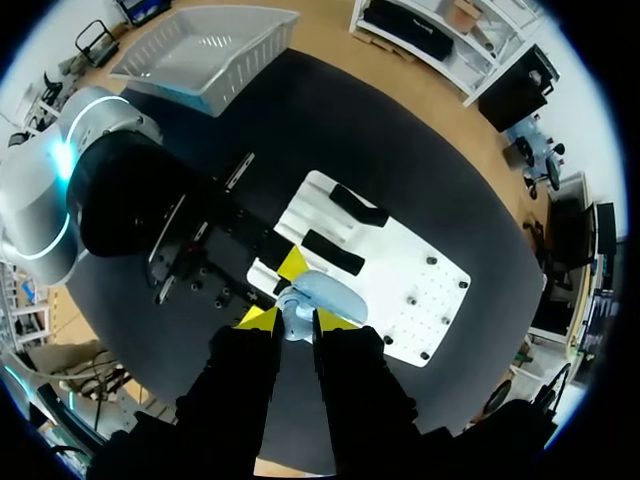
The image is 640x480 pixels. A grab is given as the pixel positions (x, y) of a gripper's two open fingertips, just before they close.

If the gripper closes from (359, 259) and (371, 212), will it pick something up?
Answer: No

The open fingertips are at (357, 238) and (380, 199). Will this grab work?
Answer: Yes

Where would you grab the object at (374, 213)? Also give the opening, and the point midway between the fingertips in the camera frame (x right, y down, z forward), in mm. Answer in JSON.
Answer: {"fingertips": [[345, 224], [362, 194]], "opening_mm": 43, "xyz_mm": [57, -29, 246]}

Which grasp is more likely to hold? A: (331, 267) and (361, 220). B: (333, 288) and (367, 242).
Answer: B

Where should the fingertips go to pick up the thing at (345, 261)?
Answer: [[325, 276], [349, 237]]

